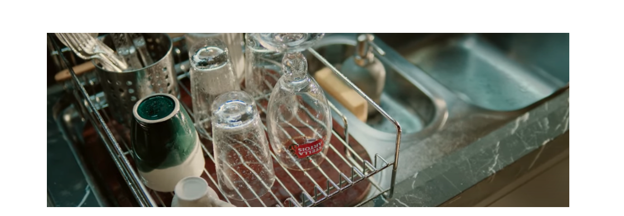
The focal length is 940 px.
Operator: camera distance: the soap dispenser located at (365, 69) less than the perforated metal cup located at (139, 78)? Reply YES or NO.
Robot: NO
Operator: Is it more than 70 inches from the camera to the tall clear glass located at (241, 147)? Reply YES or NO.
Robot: NO
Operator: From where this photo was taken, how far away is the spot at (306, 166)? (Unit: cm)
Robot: I'd estimate 114.9 centimetres.
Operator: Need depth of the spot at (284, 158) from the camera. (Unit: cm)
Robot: About 114.5 centimetres.
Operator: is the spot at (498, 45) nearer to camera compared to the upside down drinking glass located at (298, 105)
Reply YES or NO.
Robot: NO
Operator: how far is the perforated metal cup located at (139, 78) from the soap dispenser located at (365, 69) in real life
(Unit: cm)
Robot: It comes to 37.3 centimetres.
